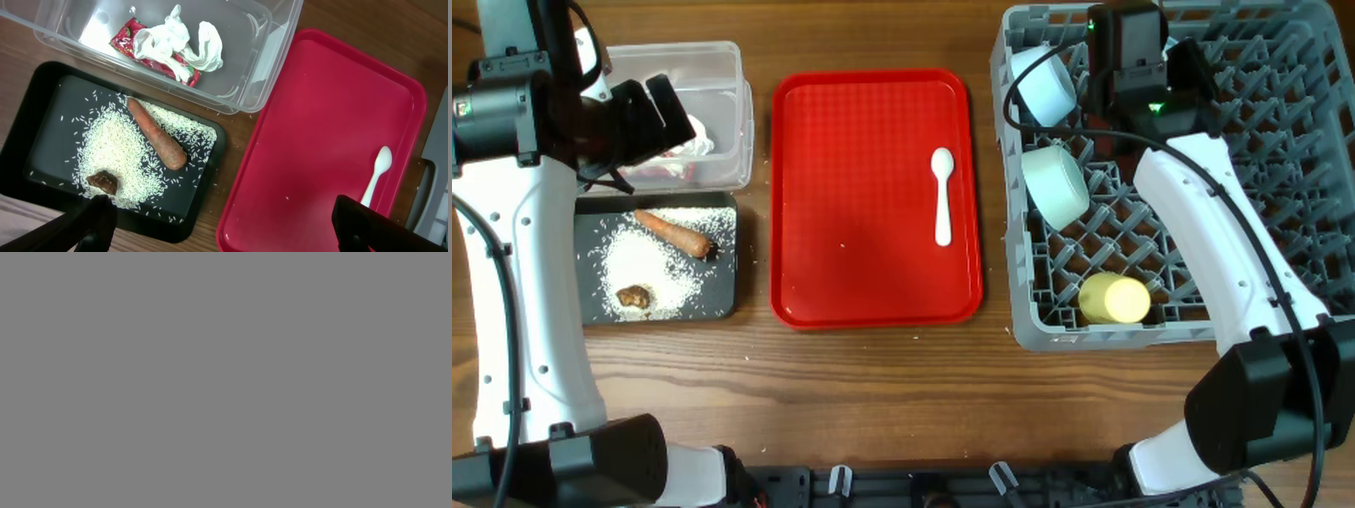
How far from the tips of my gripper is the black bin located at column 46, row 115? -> 13.8 inches
